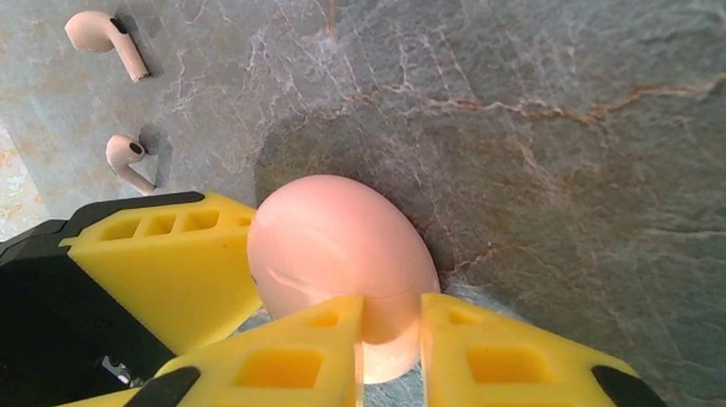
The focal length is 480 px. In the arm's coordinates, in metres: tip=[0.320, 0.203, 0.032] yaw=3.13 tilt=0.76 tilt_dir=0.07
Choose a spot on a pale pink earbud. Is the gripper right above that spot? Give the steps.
Pale pink earbud: pixel (107, 35)
Going straight down, the gripper lands at: (397, 312)
Gap right in the picture: about -0.144 m
Gap up in the picture: about 0.025 m
Picture right, in the arm's axes = (cos(yaw), sin(yaw)) = (cos(3.13), sin(3.13)) = (-1.000, 0.012)
Picture up, in the arm's axes = (-sin(yaw), cos(yaw)) = (-0.012, -1.000)
Move = gap right * picture right + gap up * picture up = -0.144 * (-1.000, 0.012) + 0.025 * (-0.012, -1.000) = (0.144, -0.027) m
Goal = tip + move = (0.320, 0.203) + (0.144, -0.027) = (0.464, 0.176) m
Length of the move = sqrt(0.144^2 + (-0.027)^2) = 0.147 m
Lined up (within 0.02 m)? 0.147 >= 0.02, so no
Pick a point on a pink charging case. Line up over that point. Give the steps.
Pink charging case: pixel (335, 255)
Going straight down, the gripper lands at: (397, 312)
Gap right in the picture: about -0.013 m
Gap up in the picture: about 0.009 m
Picture right, in the arm's axes = (cos(yaw), sin(yaw)) = (cos(3.13), sin(3.13)) = (-1.000, 0.012)
Picture up, in the arm's axes = (-sin(yaw), cos(yaw)) = (-0.012, -1.000)
Move = gap right * picture right + gap up * picture up = -0.013 * (-1.000, 0.012) + 0.009 * (-0.012, -1.000) = (0.013, -0.009) m
Goal = tip + move = (0.320, 0.203) + (0.013, -0.009) = (0.333, 0.194) m
Length of the move = sqrt(0.013^2 + (-0.009)^2) = 0.016 m
Already lined up (within 0.02 m)? 0.016 < 0.02, so yes
